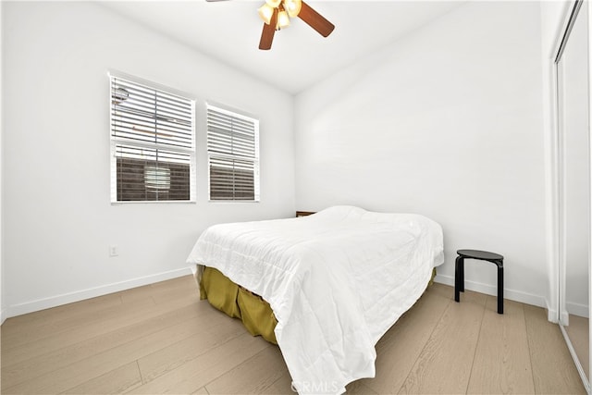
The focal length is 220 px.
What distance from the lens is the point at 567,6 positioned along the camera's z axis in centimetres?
127

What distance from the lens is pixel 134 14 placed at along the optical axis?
234cm

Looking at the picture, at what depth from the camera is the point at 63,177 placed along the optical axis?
2.00m

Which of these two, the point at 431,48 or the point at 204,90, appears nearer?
the point at 431,48

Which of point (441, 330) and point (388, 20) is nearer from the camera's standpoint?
point (441, 330)

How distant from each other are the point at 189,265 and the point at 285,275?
6.74 feet

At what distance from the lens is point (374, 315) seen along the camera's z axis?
1.23 meters

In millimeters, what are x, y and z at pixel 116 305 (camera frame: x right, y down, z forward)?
(-1572, 946, 1959)

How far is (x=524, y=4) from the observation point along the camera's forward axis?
1.93 metres

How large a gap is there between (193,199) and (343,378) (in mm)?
2500

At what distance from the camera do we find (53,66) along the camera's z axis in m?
1.97

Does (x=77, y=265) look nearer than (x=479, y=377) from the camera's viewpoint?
No

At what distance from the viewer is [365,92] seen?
303 cm

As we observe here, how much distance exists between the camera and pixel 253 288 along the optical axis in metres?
1.38

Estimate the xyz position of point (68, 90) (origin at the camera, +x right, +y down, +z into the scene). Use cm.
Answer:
(-206, -98, 204)

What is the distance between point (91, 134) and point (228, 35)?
182 centimetres

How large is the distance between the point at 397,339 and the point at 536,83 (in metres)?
2.35

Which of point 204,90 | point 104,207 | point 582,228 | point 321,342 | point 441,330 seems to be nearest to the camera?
point 321,342

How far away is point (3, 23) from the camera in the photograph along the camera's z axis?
5.79ft

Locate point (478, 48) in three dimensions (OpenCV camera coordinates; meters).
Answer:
(1.77, -1.44, 2.17)

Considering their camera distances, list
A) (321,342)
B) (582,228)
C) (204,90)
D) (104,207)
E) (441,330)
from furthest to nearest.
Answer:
(204,90)
(104,207)
(441,330)
(582,228)
(321,342)

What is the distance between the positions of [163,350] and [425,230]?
7.19 ft

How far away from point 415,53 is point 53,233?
13.3ft
